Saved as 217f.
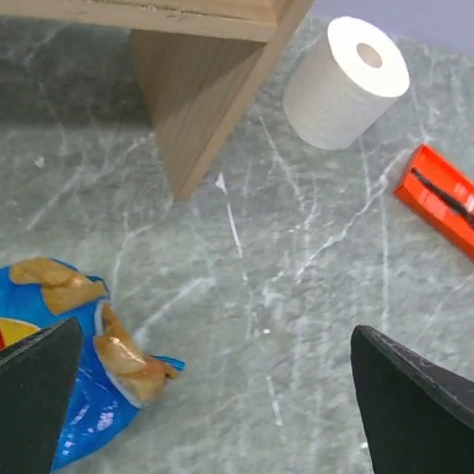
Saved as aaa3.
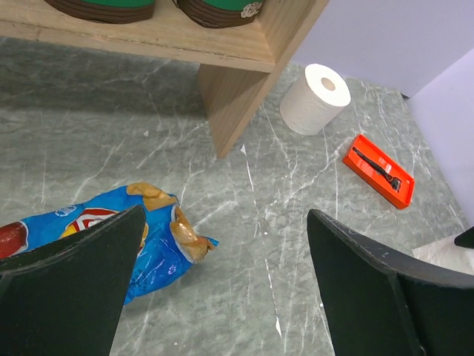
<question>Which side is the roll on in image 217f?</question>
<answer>right</answer>
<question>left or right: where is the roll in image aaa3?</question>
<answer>right</answer>
